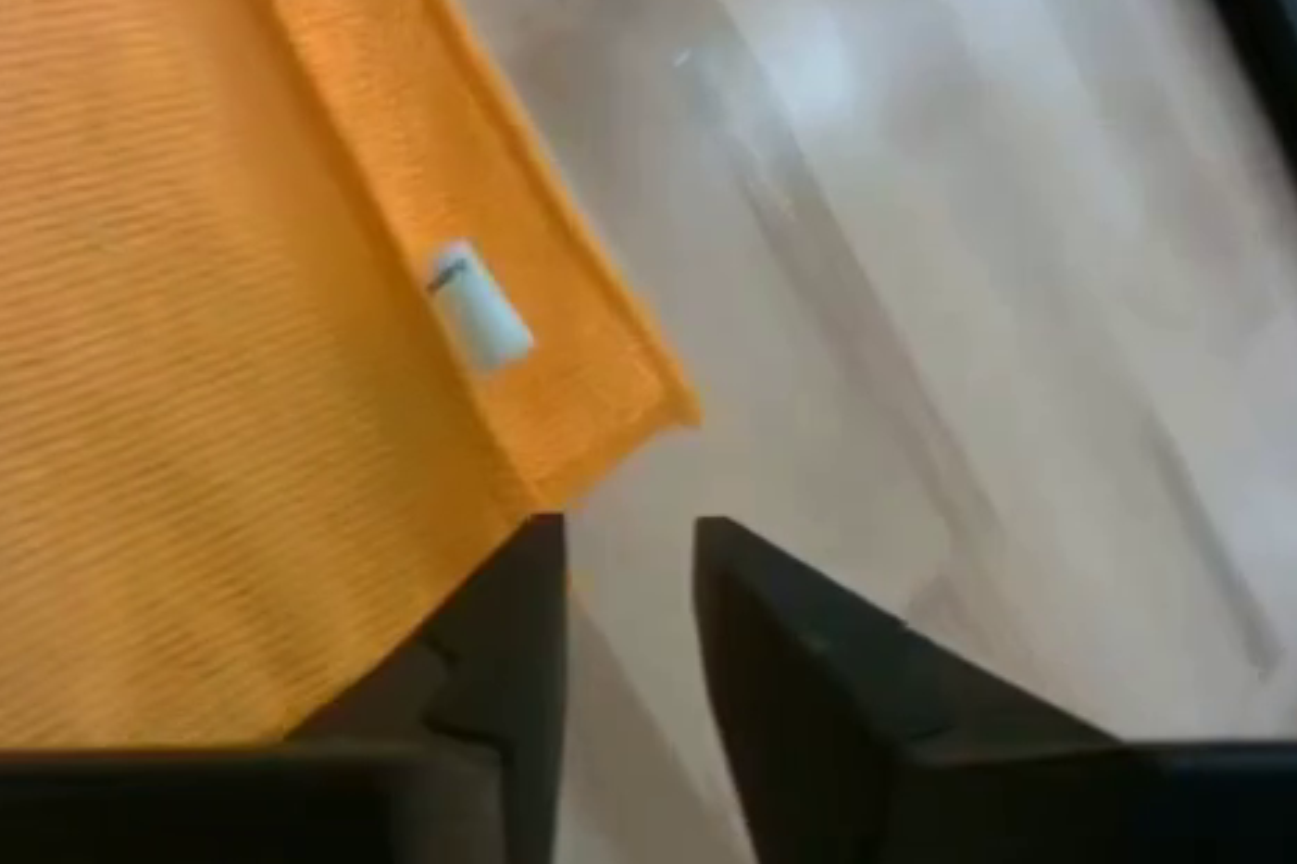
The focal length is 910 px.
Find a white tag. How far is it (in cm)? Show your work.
Pixel: (481, 312)
Endpoints: (437, 256), (510, 364)
Span in pixels = √((510 - 437)² + (364 - 256)²) = 130 px
Physical span ≈ 2.0 cm
Depth = focal length × physical span / span in pixels = 910 × 2.0 / 130 = 14.0 cm
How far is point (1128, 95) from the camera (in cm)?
26.9
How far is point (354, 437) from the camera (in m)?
0.13
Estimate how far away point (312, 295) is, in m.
0.14
